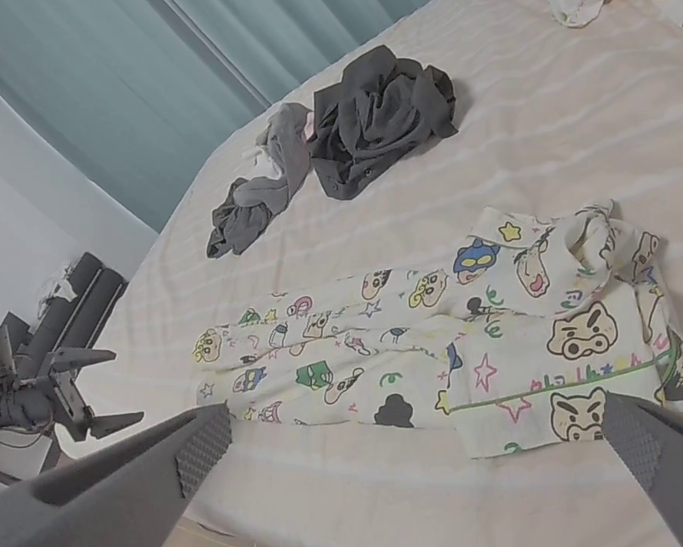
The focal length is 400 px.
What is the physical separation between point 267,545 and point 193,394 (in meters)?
0.301

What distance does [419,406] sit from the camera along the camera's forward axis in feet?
1.064

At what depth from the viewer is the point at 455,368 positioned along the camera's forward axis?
30.2 cm

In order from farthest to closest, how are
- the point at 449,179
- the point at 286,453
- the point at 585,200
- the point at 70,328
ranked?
the point at 70,328 > the point at 449,179 > the point at 286,453 > the point at 585,200

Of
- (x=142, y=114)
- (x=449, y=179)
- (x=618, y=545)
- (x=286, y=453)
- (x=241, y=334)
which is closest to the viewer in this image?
(x=618, y=545)

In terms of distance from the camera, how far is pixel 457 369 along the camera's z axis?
30.1 centimetres

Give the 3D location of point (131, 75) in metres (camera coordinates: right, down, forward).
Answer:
(-1.179, -1.018, 1.903)

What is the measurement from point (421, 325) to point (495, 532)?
0.179m

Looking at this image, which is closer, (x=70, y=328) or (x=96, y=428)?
(x=96, y=428)

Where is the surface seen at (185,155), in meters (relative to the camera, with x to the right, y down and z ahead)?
(-0.952, -0.679, 2.279)

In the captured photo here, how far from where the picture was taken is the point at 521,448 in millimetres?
251

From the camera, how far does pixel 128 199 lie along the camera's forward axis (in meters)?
2.737

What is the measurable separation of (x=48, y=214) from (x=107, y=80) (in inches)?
42.17

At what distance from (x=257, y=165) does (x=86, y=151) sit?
2239 millimetres

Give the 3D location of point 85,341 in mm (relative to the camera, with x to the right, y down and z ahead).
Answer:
(-1683, 478, 2450)

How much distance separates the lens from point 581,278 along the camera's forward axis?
0.755 ft

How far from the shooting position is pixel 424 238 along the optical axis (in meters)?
0.463

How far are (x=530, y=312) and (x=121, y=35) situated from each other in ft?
7.510

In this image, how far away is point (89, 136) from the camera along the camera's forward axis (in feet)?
7.595

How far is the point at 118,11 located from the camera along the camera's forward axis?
1.611 metres

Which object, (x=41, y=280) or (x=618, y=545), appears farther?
(x=41, y=280)

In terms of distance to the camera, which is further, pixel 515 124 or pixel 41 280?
pixel 41 280

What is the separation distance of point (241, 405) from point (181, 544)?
1109mm
